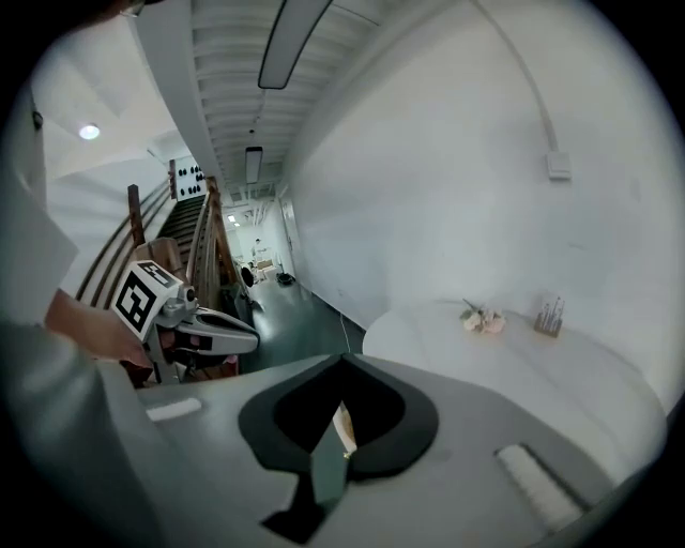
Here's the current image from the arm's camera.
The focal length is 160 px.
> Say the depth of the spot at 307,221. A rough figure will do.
226 centimeters
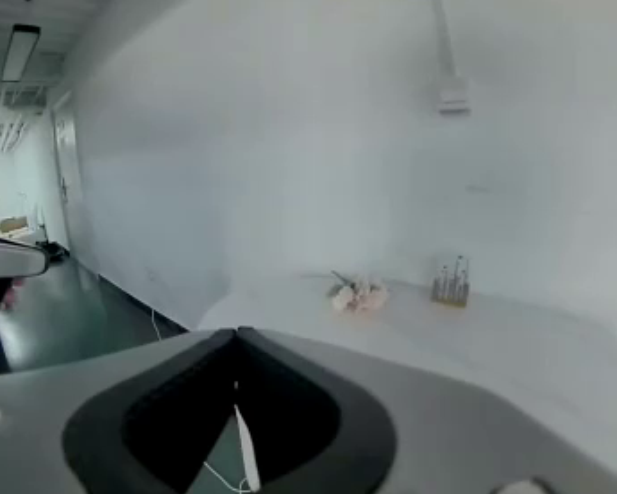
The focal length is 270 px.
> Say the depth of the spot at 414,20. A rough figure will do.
67 centimeters
